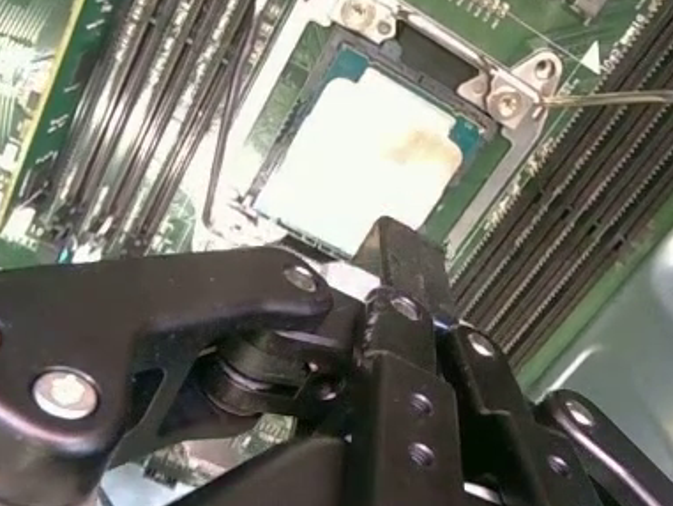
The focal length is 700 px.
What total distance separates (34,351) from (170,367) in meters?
0.03

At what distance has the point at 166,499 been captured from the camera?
28.3 centimetres

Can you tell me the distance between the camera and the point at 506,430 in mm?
98

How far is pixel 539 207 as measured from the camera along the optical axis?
20.7 cm

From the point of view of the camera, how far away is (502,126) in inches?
7.85

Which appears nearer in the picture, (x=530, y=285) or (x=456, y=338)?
(x=456, y=338)

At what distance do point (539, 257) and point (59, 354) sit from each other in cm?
16.9

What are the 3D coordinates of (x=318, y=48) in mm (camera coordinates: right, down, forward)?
(-5, -54, 191)

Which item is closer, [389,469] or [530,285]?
[389,469]

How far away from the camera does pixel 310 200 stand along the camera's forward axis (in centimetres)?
20.3

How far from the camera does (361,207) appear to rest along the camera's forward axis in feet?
0.67

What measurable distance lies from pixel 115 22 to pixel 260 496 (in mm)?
151

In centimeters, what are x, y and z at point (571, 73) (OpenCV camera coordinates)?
(6.4, -4.9, 19.3)

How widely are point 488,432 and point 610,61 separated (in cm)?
13.1

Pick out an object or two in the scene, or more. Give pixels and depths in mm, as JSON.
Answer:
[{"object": "cpu", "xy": [361, 163], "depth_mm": 197}]

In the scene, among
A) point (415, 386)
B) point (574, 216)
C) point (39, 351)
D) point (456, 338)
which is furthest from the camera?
point (574, 216)

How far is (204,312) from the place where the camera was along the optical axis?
0.309ft

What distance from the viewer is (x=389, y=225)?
16.2 cm
